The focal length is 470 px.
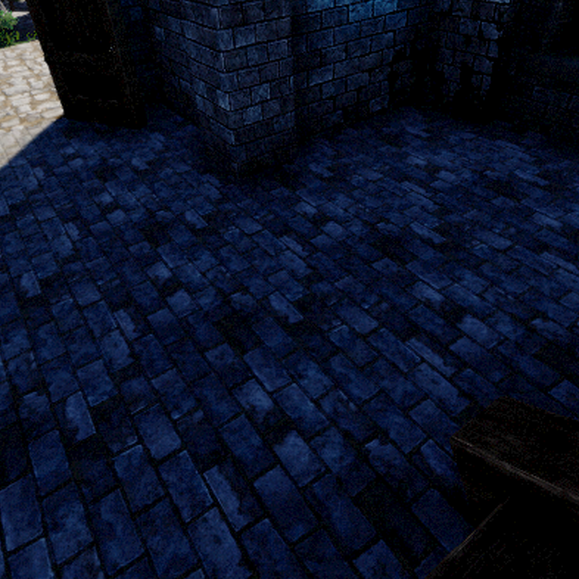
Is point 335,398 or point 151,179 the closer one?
point 335,398

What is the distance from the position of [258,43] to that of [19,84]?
6.08 metres

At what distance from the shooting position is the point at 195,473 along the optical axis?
103 inches

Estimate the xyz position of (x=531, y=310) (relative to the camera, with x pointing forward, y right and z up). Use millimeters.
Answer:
(3370, 1685, -127)

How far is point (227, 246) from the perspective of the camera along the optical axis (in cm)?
408

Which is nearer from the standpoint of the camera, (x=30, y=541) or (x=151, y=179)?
(x=30, y=541)

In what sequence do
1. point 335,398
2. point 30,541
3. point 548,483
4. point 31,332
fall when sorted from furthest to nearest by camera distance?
point 31,332, point 335,398, point 30,541, point 548,483

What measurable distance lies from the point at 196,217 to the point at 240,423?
7.47ft

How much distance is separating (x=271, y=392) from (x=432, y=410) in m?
0.94

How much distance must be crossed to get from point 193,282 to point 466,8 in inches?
174

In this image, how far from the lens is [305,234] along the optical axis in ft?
13.6

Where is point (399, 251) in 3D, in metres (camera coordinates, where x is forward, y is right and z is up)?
(3.92, 0.91, 0.33)

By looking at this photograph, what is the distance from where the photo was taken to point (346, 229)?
419 centimetres

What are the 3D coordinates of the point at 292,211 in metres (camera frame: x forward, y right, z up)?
(4.45, 0.03, 0.76)

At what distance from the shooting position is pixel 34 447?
109 inches

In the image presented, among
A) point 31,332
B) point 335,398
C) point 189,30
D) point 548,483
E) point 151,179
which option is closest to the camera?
point 548,483

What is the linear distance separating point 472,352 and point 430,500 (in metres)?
1.03

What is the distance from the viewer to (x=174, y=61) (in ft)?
18.9

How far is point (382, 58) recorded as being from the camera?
557 centimetres

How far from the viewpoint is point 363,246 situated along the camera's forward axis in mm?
3991

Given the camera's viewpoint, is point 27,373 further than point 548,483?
Yes

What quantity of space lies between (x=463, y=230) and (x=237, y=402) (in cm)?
247

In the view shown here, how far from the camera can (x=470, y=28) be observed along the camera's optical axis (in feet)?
17.0
